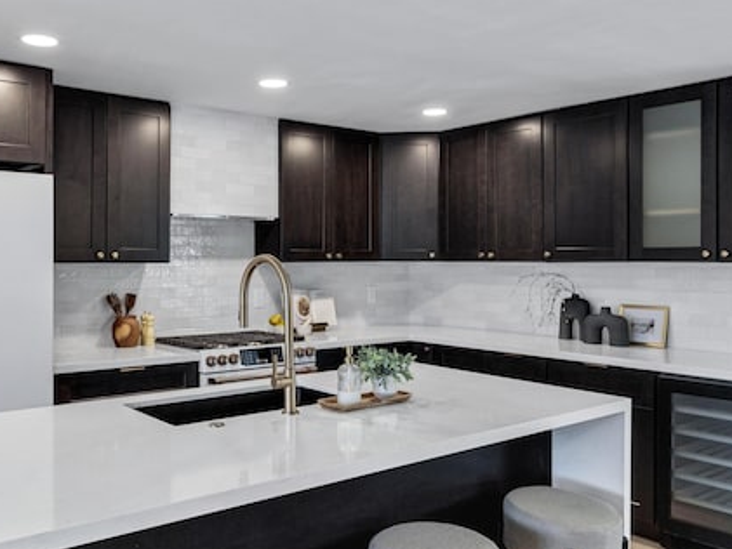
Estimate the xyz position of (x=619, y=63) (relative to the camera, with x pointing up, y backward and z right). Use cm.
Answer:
(101, -357, 121)

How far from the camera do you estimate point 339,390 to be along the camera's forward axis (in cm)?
235

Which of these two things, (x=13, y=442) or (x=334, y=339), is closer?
(x=13, y=442)

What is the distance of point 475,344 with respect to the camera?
4.62 meters

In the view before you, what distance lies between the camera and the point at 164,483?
1546mm

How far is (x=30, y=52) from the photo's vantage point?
3155mm

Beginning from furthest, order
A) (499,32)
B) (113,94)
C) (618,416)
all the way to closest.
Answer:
(113,94)
(499,32)
(618,416)

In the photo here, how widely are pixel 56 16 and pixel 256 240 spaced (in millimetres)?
2419

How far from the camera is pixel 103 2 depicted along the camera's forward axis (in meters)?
2.60

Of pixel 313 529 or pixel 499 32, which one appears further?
pixel 499 32

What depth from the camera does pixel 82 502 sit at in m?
1.42

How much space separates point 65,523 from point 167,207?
10.0 ft

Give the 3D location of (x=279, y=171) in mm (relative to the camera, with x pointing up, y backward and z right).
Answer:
(681, -4716, -576)

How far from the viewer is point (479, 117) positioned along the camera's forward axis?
4.84 m

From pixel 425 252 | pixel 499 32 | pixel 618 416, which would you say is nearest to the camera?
pixel 618 416

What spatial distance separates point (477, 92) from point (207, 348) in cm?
211

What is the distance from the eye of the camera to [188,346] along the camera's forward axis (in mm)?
4043

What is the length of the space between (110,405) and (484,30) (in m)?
2.09

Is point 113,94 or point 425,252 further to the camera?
point 425,252

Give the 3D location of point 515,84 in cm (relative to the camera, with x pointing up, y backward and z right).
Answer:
(103, -398, 80)

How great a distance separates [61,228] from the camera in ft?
12.4

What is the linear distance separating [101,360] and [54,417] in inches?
59.8

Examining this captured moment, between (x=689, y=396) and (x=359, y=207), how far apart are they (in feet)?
8.15
